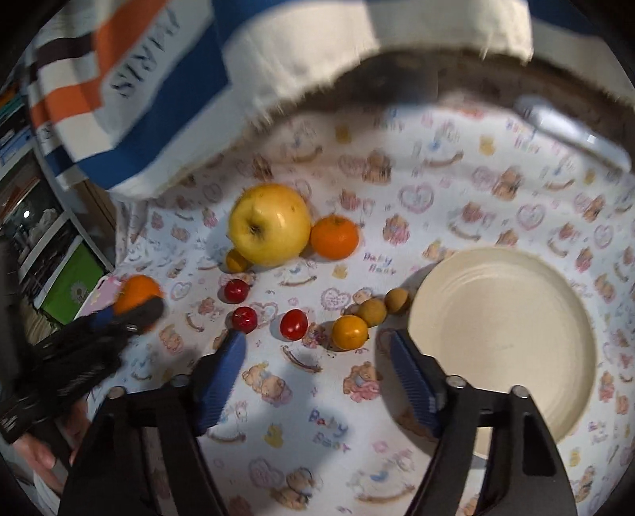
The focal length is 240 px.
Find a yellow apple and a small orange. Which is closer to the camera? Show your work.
Yellow apple: at (270, 219), depth ≈ 21.6 cm
Small orange: at (333, 233), depth ≈ 24.0 cm
Compare the depths: 21.6 < 24.0
Closer: yellow apple
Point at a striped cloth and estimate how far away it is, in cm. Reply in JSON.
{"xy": [193, 76], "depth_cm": 13.7}
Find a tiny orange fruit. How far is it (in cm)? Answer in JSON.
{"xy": [137, 289], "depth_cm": 15.0}
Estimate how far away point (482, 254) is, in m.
0.195
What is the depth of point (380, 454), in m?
0.128
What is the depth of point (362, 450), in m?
0.133
